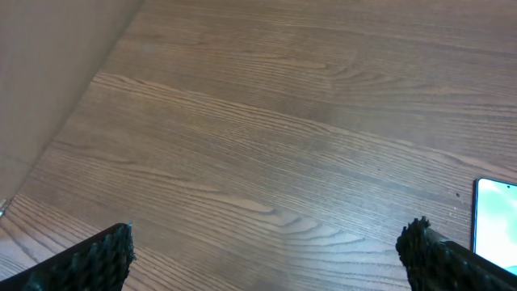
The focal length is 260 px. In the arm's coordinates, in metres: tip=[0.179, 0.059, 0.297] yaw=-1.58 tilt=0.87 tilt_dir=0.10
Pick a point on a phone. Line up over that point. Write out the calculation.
Phone: at (494, 205)
Going straight down, the gripper lands at: (283, 254)
Error right in the picture ≈ 0.290 m
Error up in the picture ≈ 0.063 m
Picture right, in the arm's axes = (cos(yaw), sin(yaw)) = (cos(-1.58), sin(-1.58)) = (-0.009, -1.000)
Picture up, in the arm's axes = (-sin(yaw), cos(yaw)) = (1.000, -0.009)
Move = error right × picture right + error up × picture up = 0.290 × (-0.009, -1.000) + 0.063 × (1.000, -0.009) = (0.060, -0.291) m
Goal = tip + move = (0.179, 0.059) + (0.060, -0.291) = (0.239, -0.232) m
Length of the move = √(0.060² + (-0.291)²) = 0.297 m
Lined up before the move (within 0.02 m)? 0.297 ≥ 0.02, so no
